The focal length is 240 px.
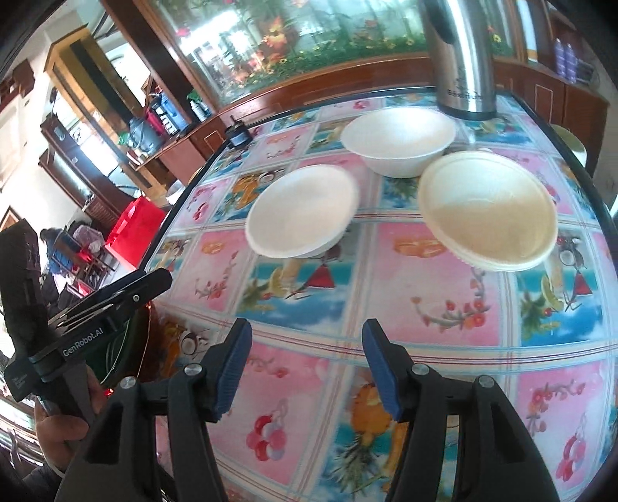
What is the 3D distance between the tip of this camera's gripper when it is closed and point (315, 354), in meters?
0.083

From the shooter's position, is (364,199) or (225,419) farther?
(364,199)

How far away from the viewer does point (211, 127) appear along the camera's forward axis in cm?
125.0

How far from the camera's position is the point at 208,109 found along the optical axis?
1207mm

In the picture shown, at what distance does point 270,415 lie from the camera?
17.9 cm

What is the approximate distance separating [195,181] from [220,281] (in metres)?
0.376

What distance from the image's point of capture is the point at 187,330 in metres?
0.275

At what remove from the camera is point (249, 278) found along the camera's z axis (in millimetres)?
278

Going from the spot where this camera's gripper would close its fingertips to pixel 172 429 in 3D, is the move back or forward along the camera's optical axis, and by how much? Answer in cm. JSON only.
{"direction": "back", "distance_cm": 8.3}

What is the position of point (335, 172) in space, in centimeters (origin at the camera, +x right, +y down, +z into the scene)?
(3.2, -10.0, 25.1)

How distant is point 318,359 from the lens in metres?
0.195

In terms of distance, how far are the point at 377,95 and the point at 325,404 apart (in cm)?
58.5

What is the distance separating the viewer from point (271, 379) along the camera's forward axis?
19.9 centimetres

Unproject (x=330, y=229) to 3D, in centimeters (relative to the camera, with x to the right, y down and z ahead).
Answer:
(2.6, -3.6, 26.4)

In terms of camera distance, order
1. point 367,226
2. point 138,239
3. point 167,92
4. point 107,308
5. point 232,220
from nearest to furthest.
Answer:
1. point 107,308
2. point 367,226
3. point 232,220
4. point 138,239
5. point 167,92

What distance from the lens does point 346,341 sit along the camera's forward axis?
195 mm

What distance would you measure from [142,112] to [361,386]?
2377 millimetres

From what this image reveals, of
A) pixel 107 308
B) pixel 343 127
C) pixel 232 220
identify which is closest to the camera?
pixel 107 308

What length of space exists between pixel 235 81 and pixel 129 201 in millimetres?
3002

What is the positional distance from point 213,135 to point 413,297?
155.0 centimetres

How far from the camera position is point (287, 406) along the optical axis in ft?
0.587

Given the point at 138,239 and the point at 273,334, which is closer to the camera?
the point at 273,334

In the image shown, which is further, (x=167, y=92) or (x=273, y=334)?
(x=167, y=92)

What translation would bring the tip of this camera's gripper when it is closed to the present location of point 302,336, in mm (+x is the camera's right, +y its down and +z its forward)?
(-6, 32, 83)

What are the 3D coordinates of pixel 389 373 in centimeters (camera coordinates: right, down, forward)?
(3.0, 4.0, 7.6)

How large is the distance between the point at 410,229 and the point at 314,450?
0.225m

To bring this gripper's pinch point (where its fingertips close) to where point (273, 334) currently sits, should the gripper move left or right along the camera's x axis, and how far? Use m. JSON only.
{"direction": "left", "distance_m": 0.034}
